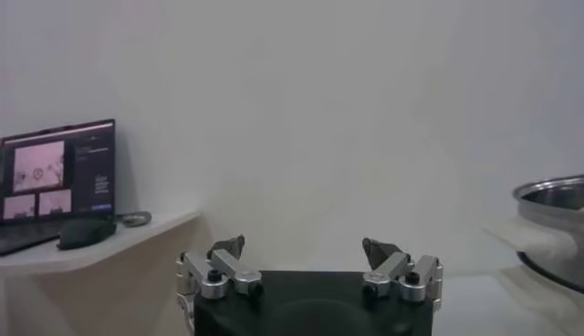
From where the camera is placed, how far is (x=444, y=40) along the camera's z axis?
62.0cm

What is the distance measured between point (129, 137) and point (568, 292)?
0.87 meters

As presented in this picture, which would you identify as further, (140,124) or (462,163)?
(140,124)

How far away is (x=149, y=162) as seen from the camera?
30.39 inches

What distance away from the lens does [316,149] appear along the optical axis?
0.69 meters

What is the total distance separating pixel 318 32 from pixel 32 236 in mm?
733

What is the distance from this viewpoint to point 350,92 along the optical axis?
66.3cm

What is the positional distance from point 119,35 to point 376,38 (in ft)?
2.11

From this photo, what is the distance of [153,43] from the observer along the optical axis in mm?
750

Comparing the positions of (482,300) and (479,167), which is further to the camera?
(479,167)

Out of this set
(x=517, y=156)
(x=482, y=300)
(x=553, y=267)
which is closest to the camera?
(x=553, y=267)

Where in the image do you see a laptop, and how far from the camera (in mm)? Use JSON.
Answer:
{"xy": [57, 179], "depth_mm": 767}

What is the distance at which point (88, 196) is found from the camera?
74.0 centimetres

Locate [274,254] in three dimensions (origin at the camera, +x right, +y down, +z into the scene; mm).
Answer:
(-46, 204, 722)

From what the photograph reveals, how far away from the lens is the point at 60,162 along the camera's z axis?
0.77 meters

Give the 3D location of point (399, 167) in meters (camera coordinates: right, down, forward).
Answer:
(0.230, -0.004, 0.652)

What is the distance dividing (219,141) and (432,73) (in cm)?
50.3

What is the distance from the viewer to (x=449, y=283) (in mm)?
616
